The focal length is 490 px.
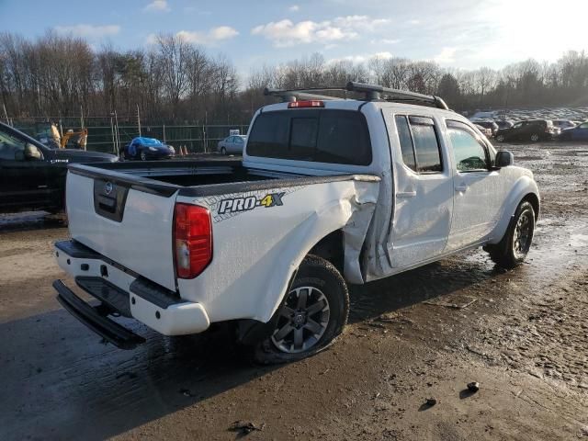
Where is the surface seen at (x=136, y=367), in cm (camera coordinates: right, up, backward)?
(-122, -114, -379)

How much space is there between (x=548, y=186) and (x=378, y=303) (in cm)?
1179

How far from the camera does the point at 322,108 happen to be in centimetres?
464

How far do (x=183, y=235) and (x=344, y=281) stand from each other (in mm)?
1623

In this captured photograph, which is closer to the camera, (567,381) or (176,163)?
(567,381)

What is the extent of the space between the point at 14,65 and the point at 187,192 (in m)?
69.3

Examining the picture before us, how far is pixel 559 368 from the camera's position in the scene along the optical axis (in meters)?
3.75

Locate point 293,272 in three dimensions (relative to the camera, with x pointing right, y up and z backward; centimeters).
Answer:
(0, -36, -345)

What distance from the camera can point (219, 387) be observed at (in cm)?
352

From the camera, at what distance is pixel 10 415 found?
3168mm

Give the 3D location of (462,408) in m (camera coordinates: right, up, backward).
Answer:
(1.11, -1.24, -3.23)

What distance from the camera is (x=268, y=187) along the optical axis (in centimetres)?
323

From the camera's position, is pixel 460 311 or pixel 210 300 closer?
pixel 210 300

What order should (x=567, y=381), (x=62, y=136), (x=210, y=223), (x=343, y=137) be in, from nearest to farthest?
(x=210, y=223)
(x=567, y=381)
(x=343, y=137)
(x=62, y=136)

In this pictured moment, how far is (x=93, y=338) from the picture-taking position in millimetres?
4332

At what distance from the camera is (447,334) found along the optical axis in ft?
14.4

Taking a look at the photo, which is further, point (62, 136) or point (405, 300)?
point (62, 136)

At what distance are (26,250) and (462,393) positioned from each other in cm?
670

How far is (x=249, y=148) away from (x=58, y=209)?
5503 millimetres

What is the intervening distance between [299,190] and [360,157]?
1074mm

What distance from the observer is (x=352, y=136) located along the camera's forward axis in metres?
4.39

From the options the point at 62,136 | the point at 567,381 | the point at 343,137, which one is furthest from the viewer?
the point at 62,136

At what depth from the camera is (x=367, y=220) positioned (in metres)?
4.08
